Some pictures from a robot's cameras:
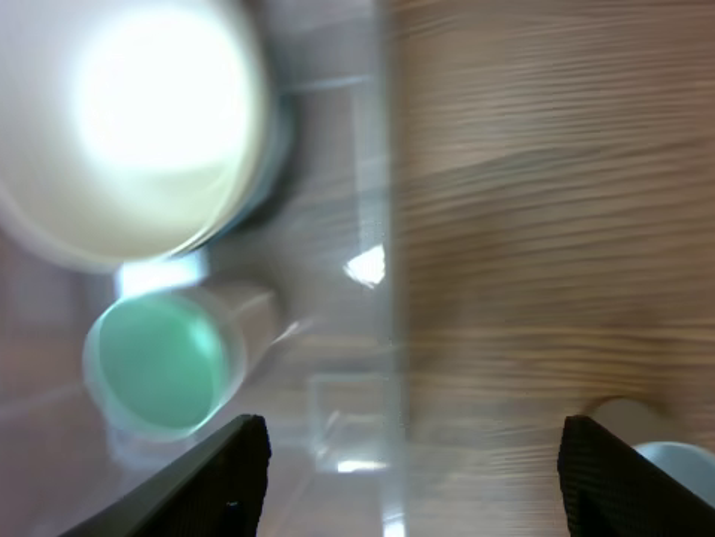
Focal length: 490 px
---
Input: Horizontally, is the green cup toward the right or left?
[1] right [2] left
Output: [2] left
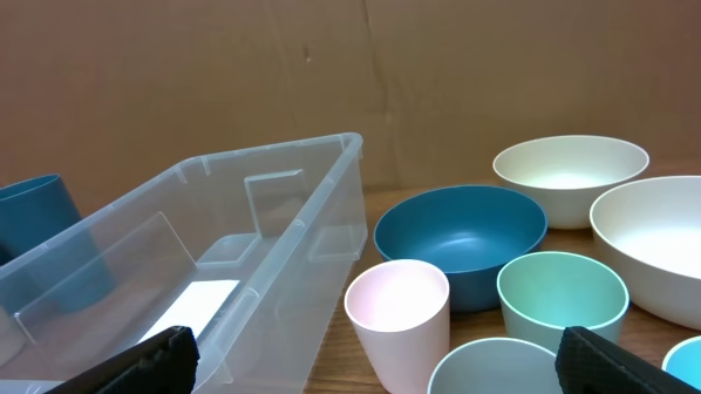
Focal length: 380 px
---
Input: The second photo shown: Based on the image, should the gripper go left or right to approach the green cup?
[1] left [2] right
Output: [2] right
